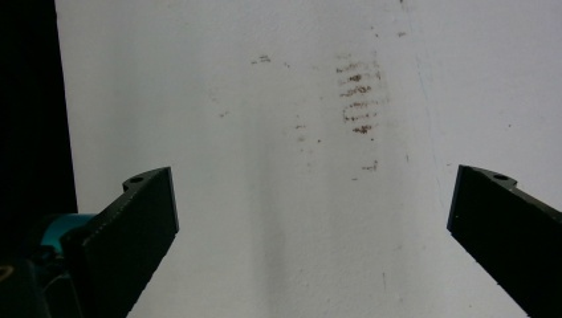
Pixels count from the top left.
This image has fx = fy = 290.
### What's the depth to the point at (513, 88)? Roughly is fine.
Somewhere near 27 centimetres.

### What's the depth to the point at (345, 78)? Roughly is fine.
Somewhere near 25 centimetres.

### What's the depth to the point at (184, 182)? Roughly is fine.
Somewhere near 24 centimetres.

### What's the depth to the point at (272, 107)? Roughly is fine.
Somewhere near 24 centimetres.

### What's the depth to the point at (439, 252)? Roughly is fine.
Somewhere near 25 centimetres.

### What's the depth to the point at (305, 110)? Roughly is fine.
Somewhere near 25 centimetres.

